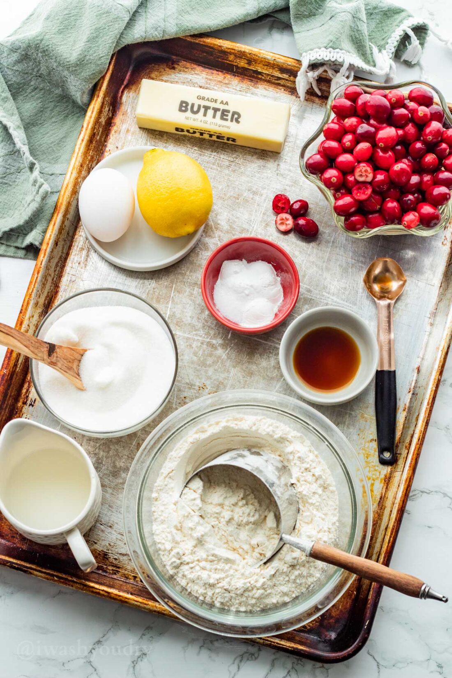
- straight-line distance the stick of butter at pixel x=213, y=115 to the copper measuring spoon at pixel x=385, y=298: 0.203 metres
- the small red bowl at pixel x=249, y=255 to the large glass bowl of flour at pixel x=150, y=481 dist: 0.196 metres
- depth at the large glass bowl of flour at pixel x=150, y=481: 0.612 metres
